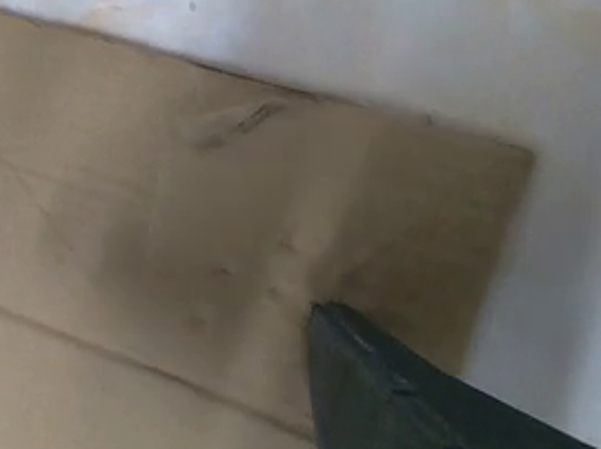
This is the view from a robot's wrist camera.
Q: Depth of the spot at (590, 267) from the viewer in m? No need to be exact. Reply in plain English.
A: It's about 0.15 meters away.
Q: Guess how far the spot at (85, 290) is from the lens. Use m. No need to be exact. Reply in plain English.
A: Roughly 0.17 meters from the viewpoint.
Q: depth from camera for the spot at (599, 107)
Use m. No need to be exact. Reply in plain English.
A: I'd estimate 0.14 meters.
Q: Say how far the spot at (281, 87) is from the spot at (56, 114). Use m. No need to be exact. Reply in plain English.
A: It's about 0.04 meters.
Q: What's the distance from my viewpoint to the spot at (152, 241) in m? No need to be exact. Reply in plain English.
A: Maybe 0.16 meters.
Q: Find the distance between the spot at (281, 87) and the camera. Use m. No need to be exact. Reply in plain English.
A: About 0.15 meters.
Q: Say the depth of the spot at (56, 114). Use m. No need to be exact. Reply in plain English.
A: Approximately 0.16 meters.
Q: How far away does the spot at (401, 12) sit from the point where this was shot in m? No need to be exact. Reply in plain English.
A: It's about 0.14 meters away.
